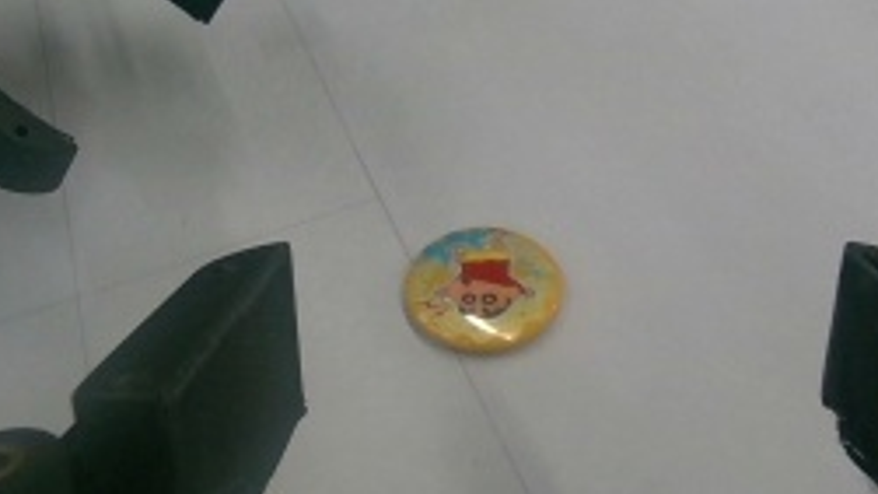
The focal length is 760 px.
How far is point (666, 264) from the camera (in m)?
0.222
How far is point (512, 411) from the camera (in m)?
0.193
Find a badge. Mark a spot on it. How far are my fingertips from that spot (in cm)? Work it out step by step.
Where the fingertips would meet: at (555, 292), depth ≈ 11.2 cm
Badge: at (484, 289), depth ≈ 20.8 cm
Ahead = object depth - fingertip depth = 20.8 - 11.2 = 9.6 cm
Right of the fingertips ≈ -1.2 cm
Down from the fingertips ≈ 0.5 cm
Straight-line distance = sqrt(ahead^2 + right^2 + down^2) = sqrt(9.6^2 + (-1.2)^2 + 0.5^2) = 9.7 cm
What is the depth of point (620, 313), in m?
0.211
